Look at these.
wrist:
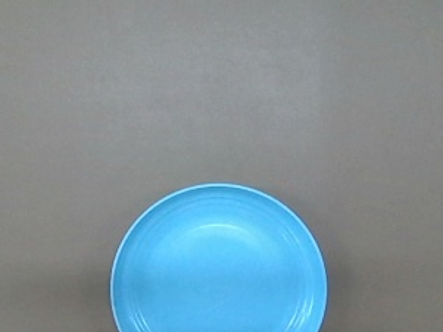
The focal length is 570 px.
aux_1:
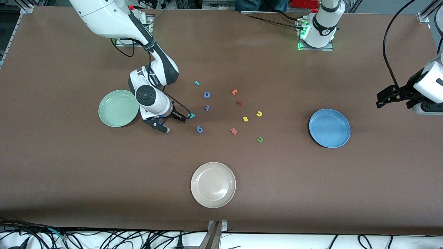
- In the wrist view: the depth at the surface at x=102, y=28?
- 53.0 centimetres
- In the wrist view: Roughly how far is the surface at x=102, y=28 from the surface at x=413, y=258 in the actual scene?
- 36.2 centimetres
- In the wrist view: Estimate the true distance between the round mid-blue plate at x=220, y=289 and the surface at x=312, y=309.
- 8.6 centimetres
